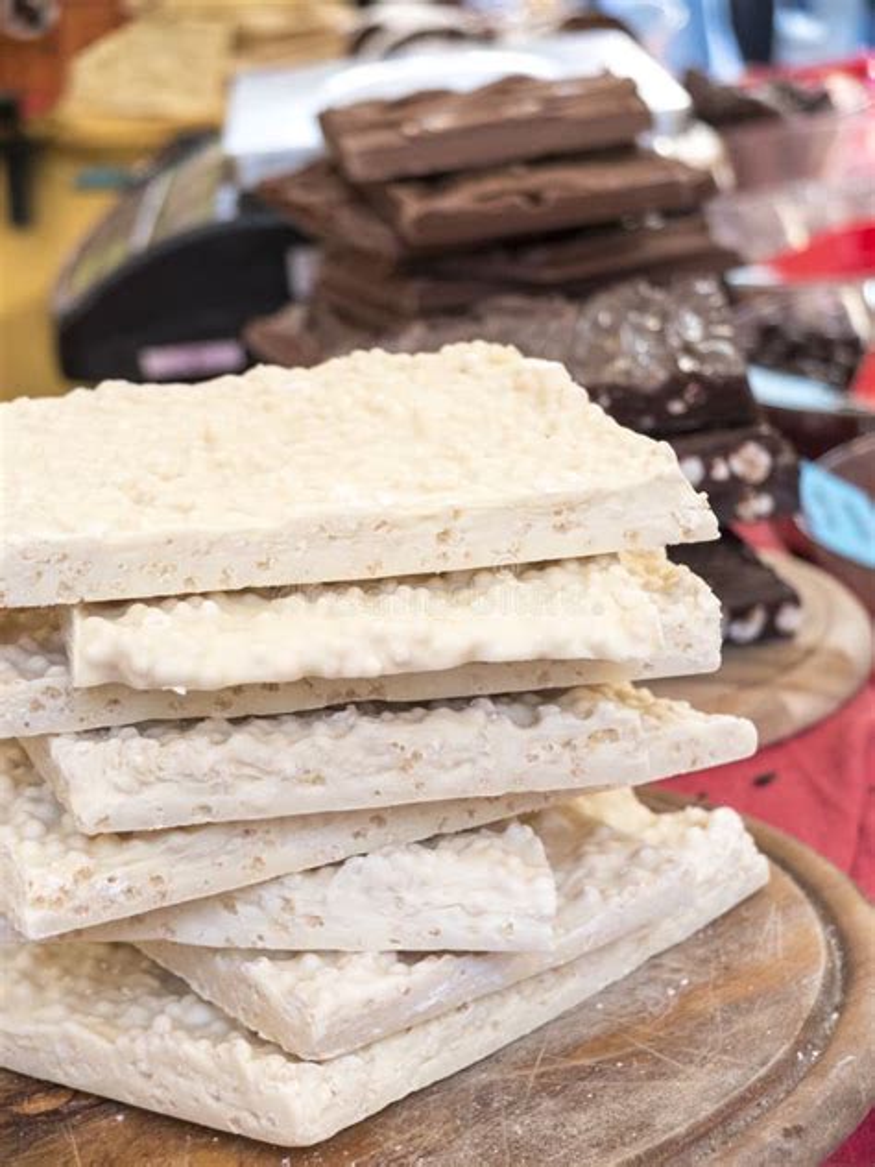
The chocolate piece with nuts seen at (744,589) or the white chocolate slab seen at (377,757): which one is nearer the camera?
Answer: It looks like the white chocolate slab is nearer.
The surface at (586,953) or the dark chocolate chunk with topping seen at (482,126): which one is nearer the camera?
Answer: It looks like the surface at (586,953) is nearer.
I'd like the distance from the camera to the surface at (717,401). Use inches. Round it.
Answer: I'd estimate 40 in.
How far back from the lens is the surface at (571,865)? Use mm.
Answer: It's about 800 mm away.
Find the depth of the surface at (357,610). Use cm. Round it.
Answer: It's 71 cm away.
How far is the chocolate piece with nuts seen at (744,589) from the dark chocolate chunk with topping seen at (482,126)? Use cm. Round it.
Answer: Estimated: 24 cm.
